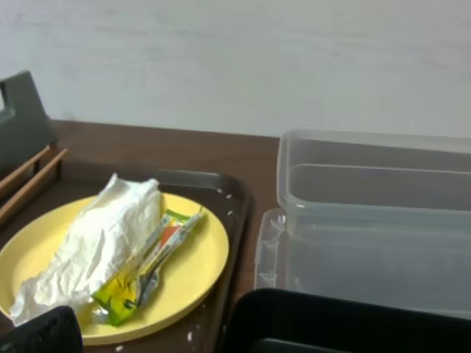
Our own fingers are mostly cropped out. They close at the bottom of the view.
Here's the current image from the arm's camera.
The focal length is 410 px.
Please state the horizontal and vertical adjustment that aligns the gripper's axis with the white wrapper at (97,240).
To line the gripper up with the white wrapper at (97,240) in its own frame, it should move 15.0 cm to the left and 10.4 cm down.
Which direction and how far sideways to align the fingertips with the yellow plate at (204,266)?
For the yellow plate at (204,266): 6.3 cm to the left.
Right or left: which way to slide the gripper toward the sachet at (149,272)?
left
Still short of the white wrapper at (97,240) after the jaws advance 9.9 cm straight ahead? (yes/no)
Yes
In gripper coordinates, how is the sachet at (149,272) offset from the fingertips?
Using the gripper's own axes, the move from the fingertips to the sachet at (149,272) is 10.3 cm to the left, 12.2 cm down and 20.0 cm forward.
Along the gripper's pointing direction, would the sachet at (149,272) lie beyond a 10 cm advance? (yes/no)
Yes
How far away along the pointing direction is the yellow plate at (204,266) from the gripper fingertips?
Something like 22.1 cm.
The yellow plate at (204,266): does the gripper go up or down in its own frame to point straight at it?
In the end effector's frame, the vertical direction toward the yellow plate at (204,266) is down.
